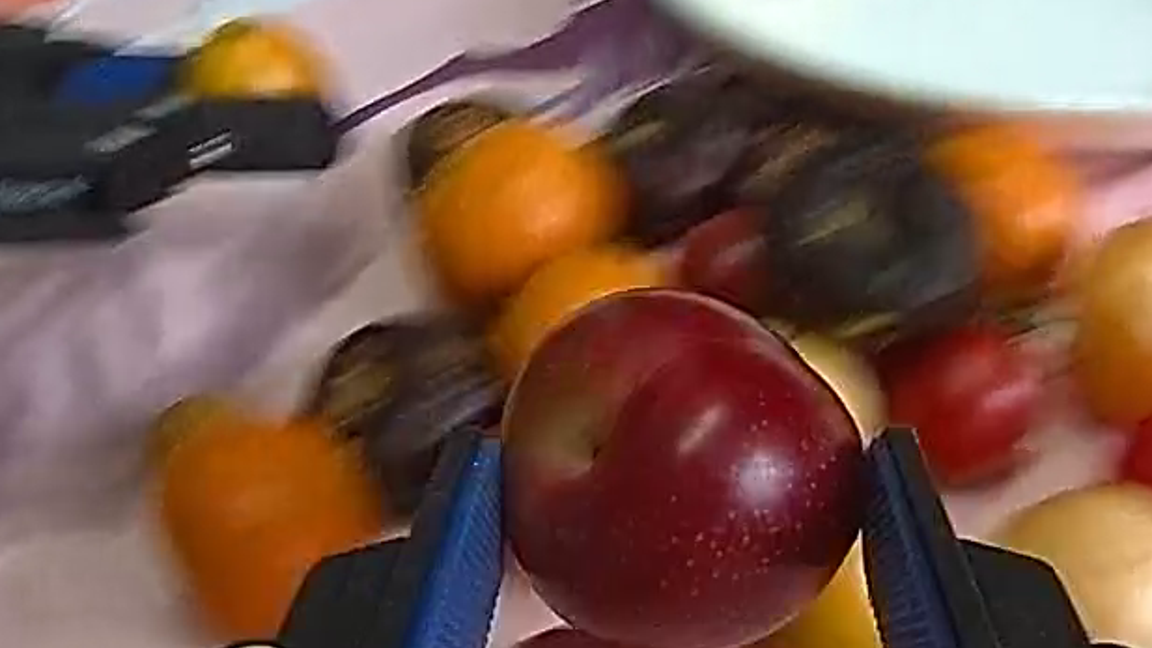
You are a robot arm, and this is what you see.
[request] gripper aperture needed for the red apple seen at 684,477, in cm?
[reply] Maybe 3.8 centimeters.
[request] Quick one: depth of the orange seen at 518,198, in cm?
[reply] Maybe 24.0 centimeters.
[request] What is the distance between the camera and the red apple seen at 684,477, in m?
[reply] Around 0.106 meters.
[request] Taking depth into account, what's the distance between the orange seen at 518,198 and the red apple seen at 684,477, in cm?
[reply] roughly 14.0 centimeters
